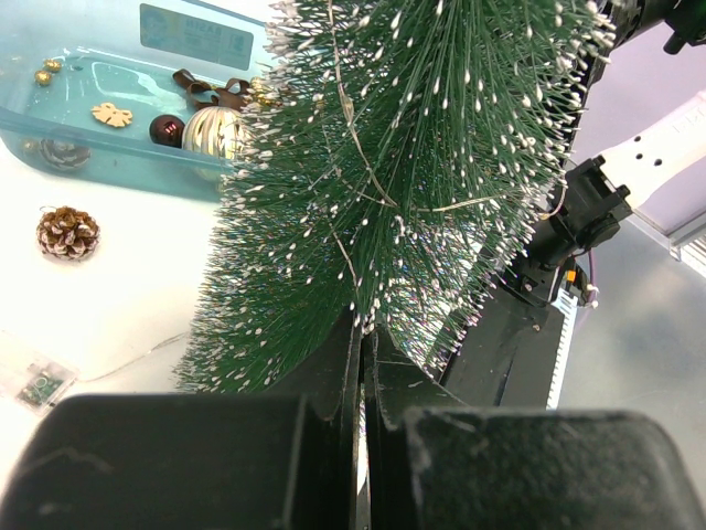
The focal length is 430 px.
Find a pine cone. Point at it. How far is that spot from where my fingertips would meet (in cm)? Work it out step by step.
Where the fingertips would meet: at (361, 321), depth ~ 14.9 cm
Pine cone: at (67, 232), depth ~ 33.9 cm
Ahead = object depth - fingertip depth = 33.9 - 14.9 = 19.0 cm
Right of the fingertips ~ -23.3 cm
Down from the fingertips ~ -4.6 cm
Total distance = sqrt(ahead**2 + right**2 + down**2) = sqrt(19.0**2 + (-23.3)**2 + (-4.6)**2) = 30.4 cm
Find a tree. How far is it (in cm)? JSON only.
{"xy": [410, 151], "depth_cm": 12.7}
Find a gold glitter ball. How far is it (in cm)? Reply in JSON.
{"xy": [42, 77], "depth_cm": 43.5}
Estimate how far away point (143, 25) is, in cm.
48.7
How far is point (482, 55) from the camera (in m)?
0.12
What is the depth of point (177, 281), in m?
0.39
